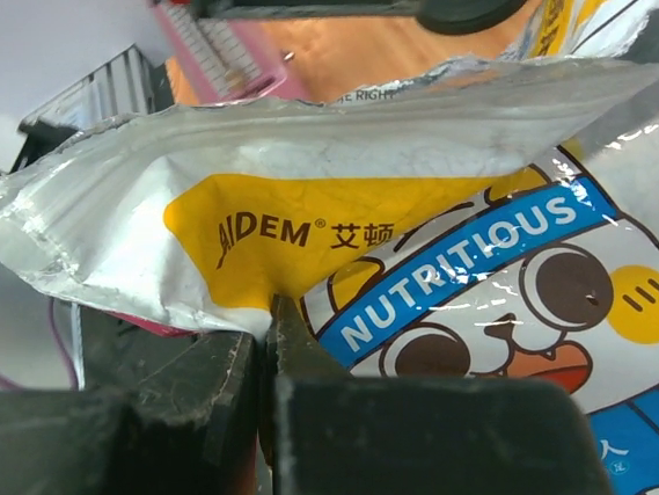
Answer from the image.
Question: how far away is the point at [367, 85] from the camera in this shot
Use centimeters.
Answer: The camera is 47.3 centimeters from the point at [367, 85].

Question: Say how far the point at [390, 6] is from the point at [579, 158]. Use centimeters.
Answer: Roughly 8.4 centimeters.

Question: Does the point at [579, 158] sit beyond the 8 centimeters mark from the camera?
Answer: yes

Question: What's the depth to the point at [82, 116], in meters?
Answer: It's 0.622 meters away.

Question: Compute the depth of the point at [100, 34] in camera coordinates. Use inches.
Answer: I'd say 24.2 inches.

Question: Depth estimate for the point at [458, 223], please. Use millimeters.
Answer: Somewhere near 142 millimeters.

